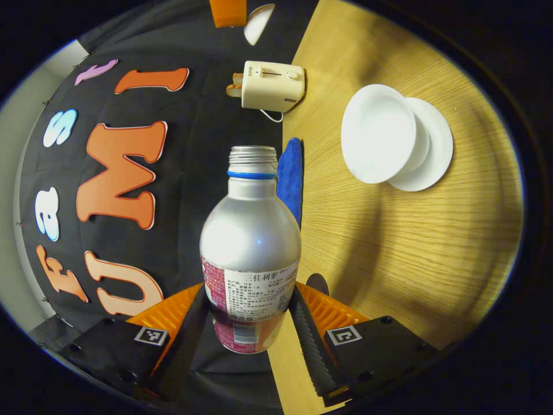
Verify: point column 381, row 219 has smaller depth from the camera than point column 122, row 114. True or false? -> True.
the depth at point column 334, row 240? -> Point column 334, row 240 appears at a camera distance of 0.25m.
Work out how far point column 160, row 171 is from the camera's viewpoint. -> The z-distance from the camera to point column 160, row 171 is 0.44m.
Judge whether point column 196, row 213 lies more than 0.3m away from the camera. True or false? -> True.
